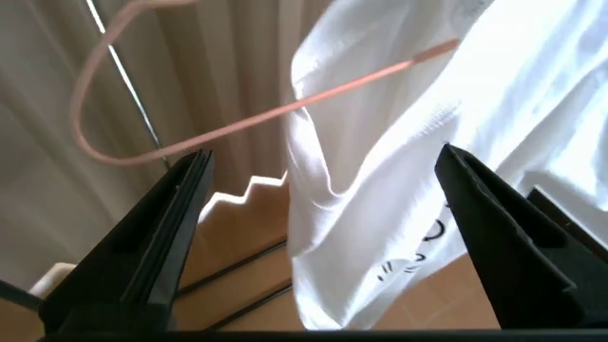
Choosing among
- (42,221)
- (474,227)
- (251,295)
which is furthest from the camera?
(251,295)

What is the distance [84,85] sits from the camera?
64.4cm

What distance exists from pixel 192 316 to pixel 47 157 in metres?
0.67

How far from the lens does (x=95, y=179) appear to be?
0.85 m

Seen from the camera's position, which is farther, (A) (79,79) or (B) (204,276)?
(B) (204,276)

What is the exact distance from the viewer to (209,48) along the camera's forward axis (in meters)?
0.73

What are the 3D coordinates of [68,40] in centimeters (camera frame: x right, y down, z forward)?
(-44.2, -25.0, 58.3)

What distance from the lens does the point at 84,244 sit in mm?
1029

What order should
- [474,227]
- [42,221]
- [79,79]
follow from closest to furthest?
[474,227], [79,79], [42,221]

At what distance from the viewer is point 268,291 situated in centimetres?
113.0

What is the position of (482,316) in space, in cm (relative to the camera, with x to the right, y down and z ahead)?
(64.6, 51.9, 108.8)

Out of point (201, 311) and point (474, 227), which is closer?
point (474, 227)

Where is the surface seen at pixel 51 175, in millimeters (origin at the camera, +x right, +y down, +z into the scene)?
(-632, 10, 775)

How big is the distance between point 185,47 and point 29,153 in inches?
17.22

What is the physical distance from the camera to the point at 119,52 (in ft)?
2.10

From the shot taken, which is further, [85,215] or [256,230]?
[256,230]

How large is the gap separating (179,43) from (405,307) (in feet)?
3.60

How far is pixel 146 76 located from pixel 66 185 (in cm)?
39.4

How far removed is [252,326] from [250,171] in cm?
55.0

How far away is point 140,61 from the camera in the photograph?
0.67 metres

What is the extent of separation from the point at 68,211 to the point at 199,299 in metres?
0.51

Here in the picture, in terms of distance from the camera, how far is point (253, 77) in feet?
2.79

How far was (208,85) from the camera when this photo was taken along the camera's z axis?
803 millimetres
